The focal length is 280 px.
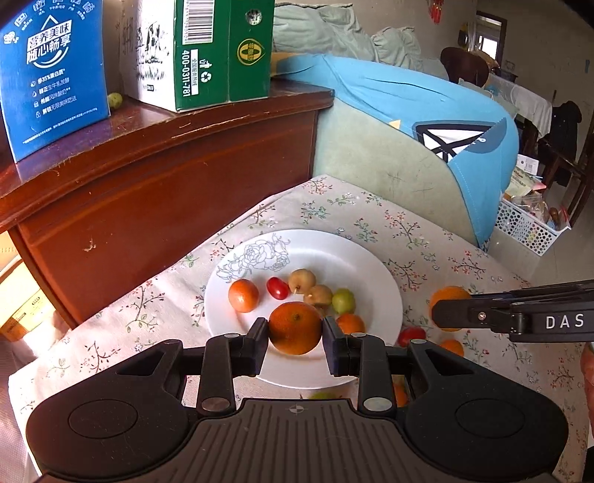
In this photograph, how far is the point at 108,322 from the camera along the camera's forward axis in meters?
0.242

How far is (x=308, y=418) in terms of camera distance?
0.053 metres

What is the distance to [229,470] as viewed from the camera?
37 mm

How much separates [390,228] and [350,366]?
31.6cm

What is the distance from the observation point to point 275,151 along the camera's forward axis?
38.0 cm

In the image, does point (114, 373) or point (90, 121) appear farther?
point (90, 121)

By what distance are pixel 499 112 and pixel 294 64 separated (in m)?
0.345

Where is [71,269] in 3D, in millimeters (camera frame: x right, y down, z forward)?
(-229, 13, 211)

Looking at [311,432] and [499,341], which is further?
[499,341]

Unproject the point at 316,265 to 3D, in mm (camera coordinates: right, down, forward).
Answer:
(21, 10, 323)

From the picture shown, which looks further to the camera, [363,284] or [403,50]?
[403,50]

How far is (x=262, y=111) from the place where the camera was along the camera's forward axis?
0.980 feet

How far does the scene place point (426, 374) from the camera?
2.71 inches

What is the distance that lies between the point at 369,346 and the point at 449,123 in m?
0.347

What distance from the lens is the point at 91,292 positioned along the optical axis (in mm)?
241

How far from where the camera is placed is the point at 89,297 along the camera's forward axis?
241 millimetres

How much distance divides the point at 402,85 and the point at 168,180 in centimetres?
33.2

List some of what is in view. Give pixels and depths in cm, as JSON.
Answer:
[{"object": "white plate", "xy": [345, 268], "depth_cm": 32.2}, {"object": "tangerine", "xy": [243, 295], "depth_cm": 25.3}, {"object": "wooden cabinet", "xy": [167, 178], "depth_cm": 26.3}, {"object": "green fruit", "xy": [343, 301], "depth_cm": 25.5}, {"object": "cherry tomato", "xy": [277, 288], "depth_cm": 27.7}, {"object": "blue cushion", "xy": [427, 112], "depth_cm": 31.5}]
